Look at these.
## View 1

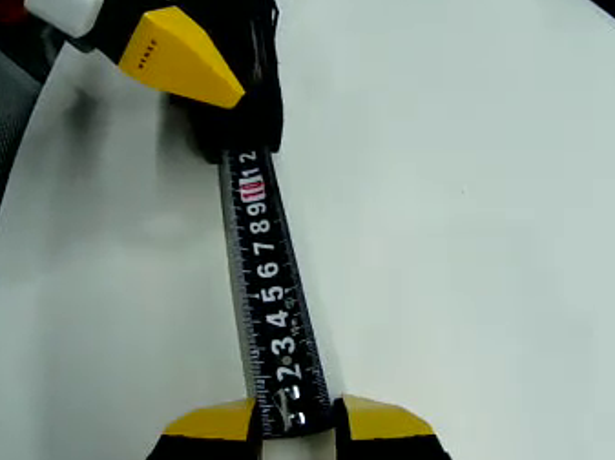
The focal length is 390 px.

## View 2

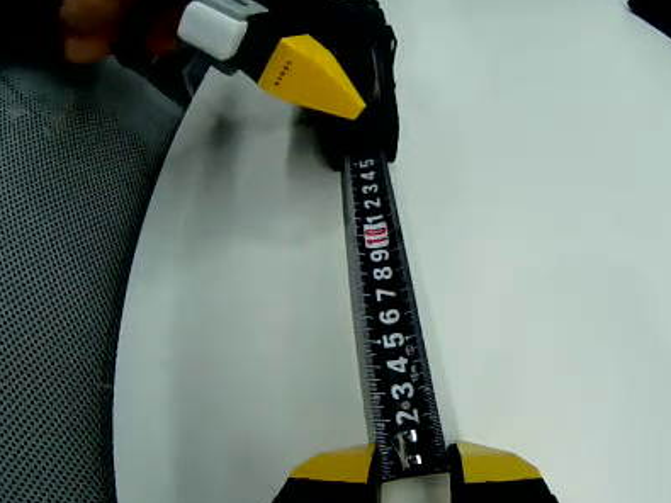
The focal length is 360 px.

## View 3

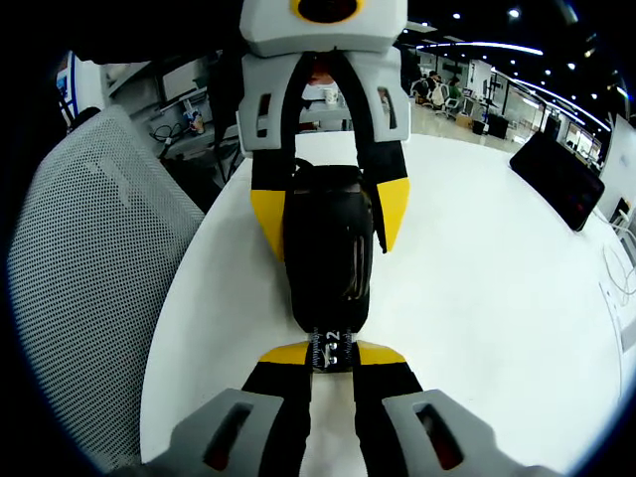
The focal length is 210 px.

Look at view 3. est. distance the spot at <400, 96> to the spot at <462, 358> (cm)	17
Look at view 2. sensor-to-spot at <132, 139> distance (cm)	27
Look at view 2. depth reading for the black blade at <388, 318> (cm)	14
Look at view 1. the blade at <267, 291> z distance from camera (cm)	14
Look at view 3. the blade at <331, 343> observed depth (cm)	11
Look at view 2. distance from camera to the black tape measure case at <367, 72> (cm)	16
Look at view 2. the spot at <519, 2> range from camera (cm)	32
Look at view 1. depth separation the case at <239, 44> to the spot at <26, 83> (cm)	9
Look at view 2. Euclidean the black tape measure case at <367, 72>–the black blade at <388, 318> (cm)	12
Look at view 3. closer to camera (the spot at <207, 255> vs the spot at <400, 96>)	spot at <400, 96>
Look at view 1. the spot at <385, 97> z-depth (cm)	21
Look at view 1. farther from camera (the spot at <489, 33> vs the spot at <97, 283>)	spot at <489, 33>
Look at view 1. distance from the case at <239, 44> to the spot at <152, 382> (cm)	14
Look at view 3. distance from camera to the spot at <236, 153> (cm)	119
